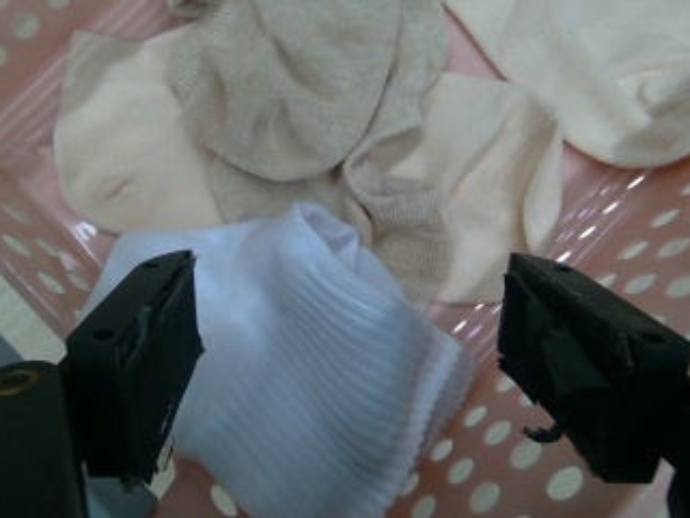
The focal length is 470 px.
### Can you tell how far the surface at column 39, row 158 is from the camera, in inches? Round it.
6

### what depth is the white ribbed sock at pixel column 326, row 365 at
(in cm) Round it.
12

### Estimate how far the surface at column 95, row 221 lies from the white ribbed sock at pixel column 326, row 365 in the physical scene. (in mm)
105

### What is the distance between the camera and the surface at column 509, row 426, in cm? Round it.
14

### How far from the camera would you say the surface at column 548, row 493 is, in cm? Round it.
11

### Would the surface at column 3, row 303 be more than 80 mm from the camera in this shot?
Yes.

